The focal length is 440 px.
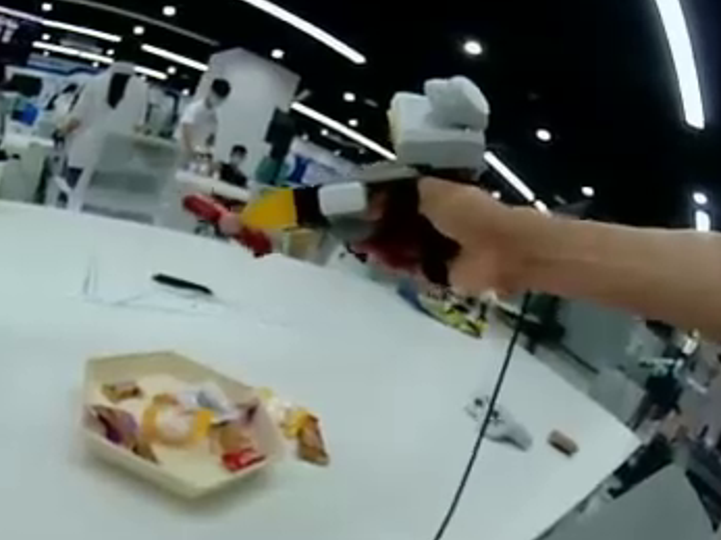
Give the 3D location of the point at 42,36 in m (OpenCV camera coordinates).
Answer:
(-4.182, -3.699, 4.471)

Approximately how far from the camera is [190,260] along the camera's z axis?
99.6 centimetres

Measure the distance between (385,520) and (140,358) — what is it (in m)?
0.32

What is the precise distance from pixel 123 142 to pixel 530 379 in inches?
74.93

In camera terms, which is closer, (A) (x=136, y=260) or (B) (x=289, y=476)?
(B) (x=289, y=476)

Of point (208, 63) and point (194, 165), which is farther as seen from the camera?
point (208, 63)

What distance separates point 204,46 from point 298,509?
650.9 cm

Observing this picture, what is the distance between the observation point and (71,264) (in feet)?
2.19

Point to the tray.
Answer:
(161, 457)

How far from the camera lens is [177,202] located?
2840 millimetres

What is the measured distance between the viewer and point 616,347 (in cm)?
480.7

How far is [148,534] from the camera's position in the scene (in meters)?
0.25

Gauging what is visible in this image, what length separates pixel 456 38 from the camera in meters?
3.85

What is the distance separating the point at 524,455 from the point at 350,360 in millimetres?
383

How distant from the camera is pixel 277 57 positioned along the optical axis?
18.345 ft

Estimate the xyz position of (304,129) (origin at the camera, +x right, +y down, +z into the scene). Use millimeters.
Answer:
(-701, -1944, 5836)

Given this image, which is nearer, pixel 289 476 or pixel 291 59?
pixel 289 476

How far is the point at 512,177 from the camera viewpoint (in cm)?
548.7
